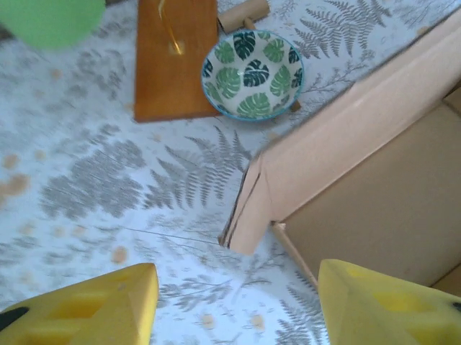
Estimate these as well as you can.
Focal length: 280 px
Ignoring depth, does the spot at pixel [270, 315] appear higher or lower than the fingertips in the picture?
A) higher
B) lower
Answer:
B
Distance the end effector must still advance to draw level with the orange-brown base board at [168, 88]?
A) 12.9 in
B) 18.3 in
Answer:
A
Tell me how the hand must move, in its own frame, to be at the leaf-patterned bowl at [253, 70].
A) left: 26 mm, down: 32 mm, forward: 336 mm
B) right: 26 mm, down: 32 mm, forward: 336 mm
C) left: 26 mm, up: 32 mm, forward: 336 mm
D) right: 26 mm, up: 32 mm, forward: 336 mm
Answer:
D
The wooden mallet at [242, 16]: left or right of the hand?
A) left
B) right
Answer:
B
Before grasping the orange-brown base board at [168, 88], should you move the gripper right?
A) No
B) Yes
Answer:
A
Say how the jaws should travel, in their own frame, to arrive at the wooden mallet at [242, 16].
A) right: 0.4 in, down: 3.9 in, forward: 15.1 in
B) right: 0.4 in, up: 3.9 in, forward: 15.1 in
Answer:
B
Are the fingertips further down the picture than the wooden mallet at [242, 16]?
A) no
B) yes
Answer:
B
